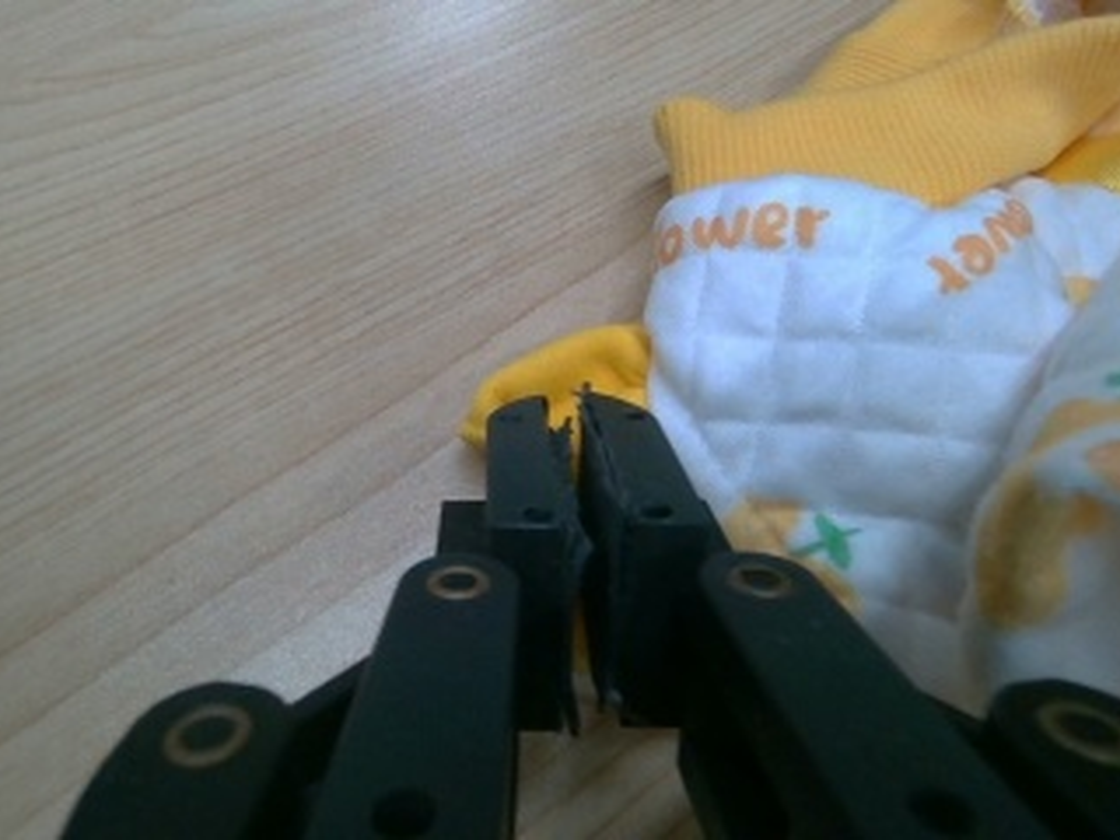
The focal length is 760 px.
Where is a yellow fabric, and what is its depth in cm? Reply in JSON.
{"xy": [603, 358], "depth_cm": 9.6}
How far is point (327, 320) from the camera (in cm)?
12.7
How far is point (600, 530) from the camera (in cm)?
8.2
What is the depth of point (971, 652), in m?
0.079
